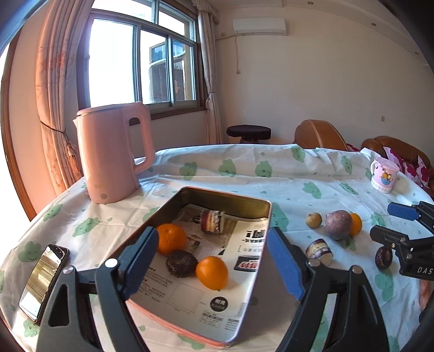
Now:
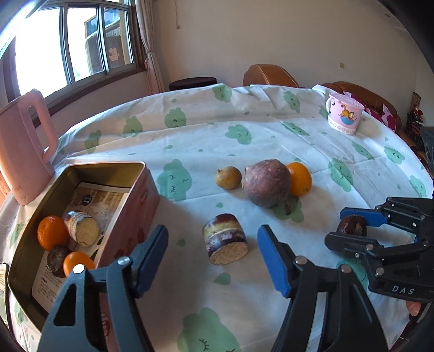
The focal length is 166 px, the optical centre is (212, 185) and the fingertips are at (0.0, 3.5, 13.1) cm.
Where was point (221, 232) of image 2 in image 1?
[322, 247]
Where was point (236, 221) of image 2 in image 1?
[326, 243]
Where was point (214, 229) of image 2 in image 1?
[317, 246]
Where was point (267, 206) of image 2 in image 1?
[337, 239]
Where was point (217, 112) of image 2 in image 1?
[295, 170]
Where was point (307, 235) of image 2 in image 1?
[358, 258]
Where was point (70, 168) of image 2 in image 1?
[186, 189]
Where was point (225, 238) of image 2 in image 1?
[324, 250]
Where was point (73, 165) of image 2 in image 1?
[192, 188]
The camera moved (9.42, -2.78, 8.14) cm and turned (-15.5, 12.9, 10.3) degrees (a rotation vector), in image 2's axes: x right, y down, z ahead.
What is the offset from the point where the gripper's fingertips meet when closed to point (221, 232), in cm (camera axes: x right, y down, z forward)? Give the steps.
Match in image 1: (322, 247)
Lens distortion: too large to triangulate
Depth ≈ 11.6 cm
Right of the camera = (x − centre x) × depth ÷ focal length = (221 − 212) × 11.6 ÷ 166 = 0.6 cm
Down from the camera = (y − centre y) × depth ÷ focal length = (232 − 185) × 11.6 ÷ 166 = 3.3 cm
From the fingertips = (right, down, depth) − fingertips = (0.6, 3.3, 11.6) − (0.0, 3.5, 13.1) = (0.6, -0.2, -1.5) cm
Is that point where the fingertips would close? yes
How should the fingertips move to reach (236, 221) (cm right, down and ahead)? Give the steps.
Match in image 1: (326, 243)
Lens distortion: too large to triangulate
Depth ≈ 12.8 cm
Right of the camera = (x − centre x) × depth ÷ focal length = (236 − 212) × 12.8 ÷ 166 = 1.9 cm
Down from the camera = (y − centre y) × depth ÷ focal length = (221 − 185) × 12.8 ÷ 166 = 2.8 cm
From the fingertips = (right, down, depth) − fingertips = (1.9, 2.8, 12.8) − (0.0, 3.5, 13.1) = (1.9, -0.7, -0.3) cm
Is that point where the fingertips would close? yes
